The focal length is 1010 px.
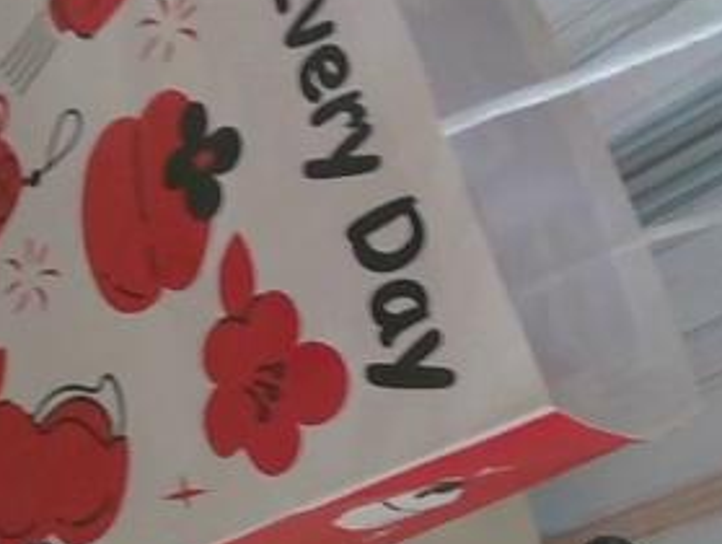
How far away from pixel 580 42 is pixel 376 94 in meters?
0.513

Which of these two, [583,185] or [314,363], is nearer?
[314,363]

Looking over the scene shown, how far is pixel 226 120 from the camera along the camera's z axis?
9.71 inches

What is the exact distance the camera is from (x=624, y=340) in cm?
30.7

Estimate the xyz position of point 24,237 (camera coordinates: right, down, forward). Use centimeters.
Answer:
(-9.6, -1.0, 28.3)

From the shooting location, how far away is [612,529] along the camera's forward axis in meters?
0.800

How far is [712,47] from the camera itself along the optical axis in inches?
29.01

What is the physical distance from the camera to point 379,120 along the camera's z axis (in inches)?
8.67

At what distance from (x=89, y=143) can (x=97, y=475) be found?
3.53 inches

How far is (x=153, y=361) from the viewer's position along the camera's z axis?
24.5 centimetres

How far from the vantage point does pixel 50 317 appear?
0.270 meters

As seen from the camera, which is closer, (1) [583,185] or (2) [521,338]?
(2) [521,338]

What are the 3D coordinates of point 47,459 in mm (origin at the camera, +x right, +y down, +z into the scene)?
(-82, 49, 261)

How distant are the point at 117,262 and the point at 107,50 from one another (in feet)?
0.209

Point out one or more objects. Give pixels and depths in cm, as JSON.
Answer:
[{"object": "lettered bag", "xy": [143, 224], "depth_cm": 25.6}]

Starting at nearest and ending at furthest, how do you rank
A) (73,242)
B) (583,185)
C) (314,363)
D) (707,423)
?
1. (314,363)
2. (73,242)
3. (583,185)
4. (707,423)

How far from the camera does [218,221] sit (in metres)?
0.242

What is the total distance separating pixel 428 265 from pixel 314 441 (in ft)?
0.148
